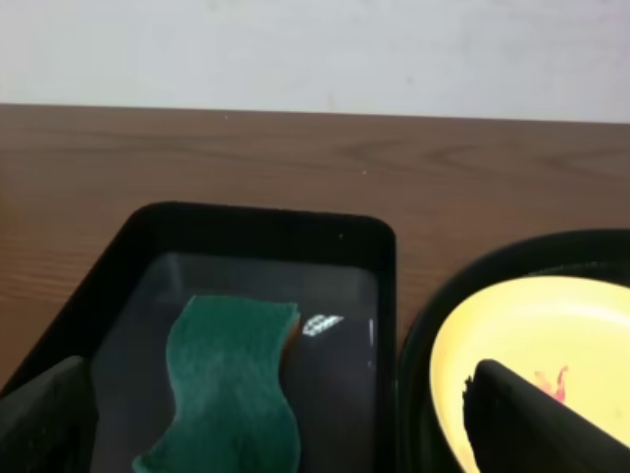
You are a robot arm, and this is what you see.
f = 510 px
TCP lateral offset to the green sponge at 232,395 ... left 2.3 centimetres
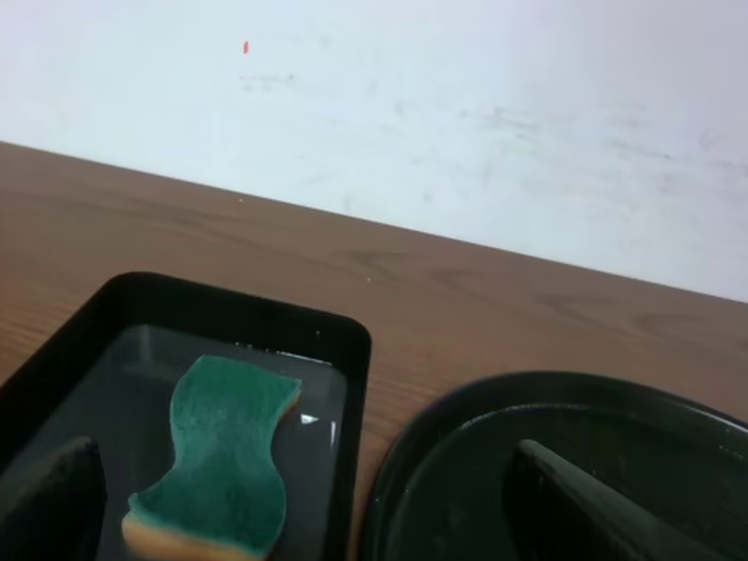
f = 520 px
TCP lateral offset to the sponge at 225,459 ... left 4.0 centimetres
